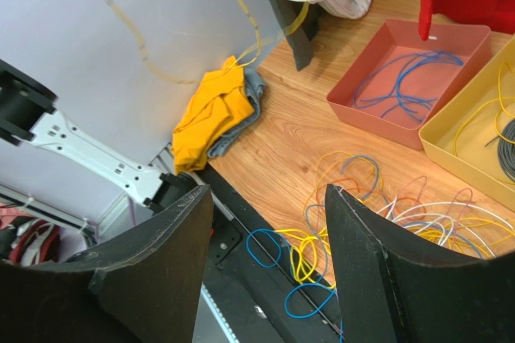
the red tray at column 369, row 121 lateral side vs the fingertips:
right
